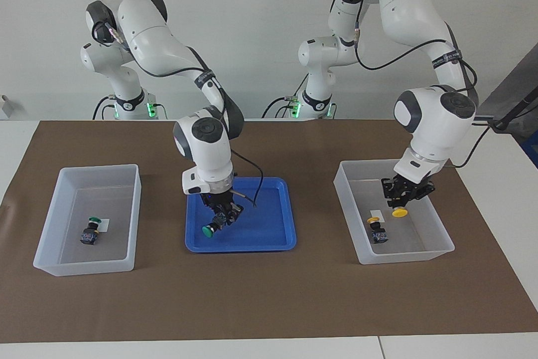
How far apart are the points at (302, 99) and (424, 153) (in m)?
0.733
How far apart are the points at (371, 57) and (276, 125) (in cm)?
94.5
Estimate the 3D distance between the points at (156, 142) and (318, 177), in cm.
61.8
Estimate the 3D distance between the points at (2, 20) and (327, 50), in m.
1.542
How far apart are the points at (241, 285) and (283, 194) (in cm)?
33.1
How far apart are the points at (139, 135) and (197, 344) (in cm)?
76.9
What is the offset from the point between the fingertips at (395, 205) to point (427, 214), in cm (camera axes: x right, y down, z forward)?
11.6, 3.0, 3.2
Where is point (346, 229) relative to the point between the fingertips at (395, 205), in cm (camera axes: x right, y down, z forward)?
-11.6, 8.2, 6.5
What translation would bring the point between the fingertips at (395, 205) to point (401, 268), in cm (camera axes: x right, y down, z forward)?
2.0, 18.5, 0.5
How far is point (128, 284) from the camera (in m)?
0.855
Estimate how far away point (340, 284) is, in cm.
86.6
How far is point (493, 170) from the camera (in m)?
1.136
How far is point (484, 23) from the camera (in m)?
1.615
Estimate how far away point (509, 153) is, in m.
1.185
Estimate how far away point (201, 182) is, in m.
0.740
